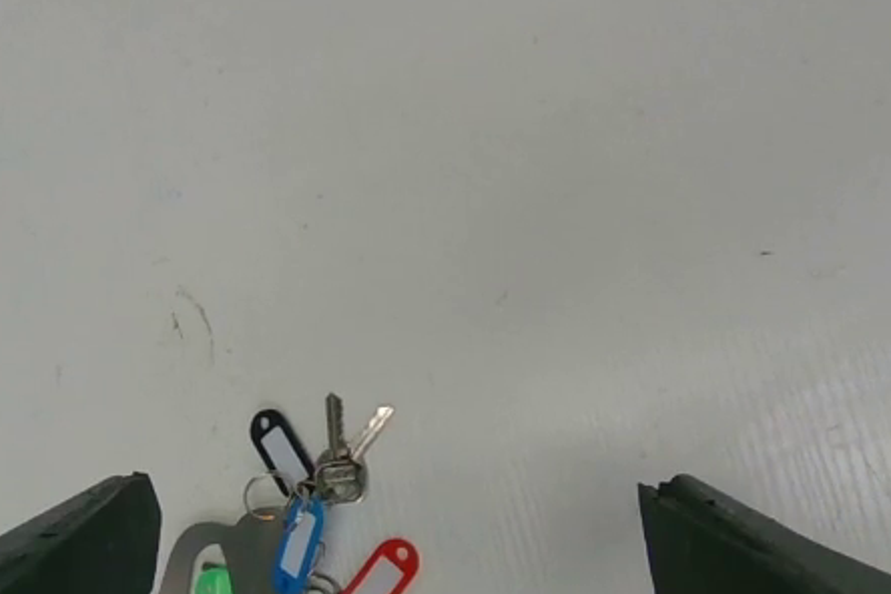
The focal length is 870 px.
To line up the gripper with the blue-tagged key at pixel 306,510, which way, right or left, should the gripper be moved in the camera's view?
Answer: left
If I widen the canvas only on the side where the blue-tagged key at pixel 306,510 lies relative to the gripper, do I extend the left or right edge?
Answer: left
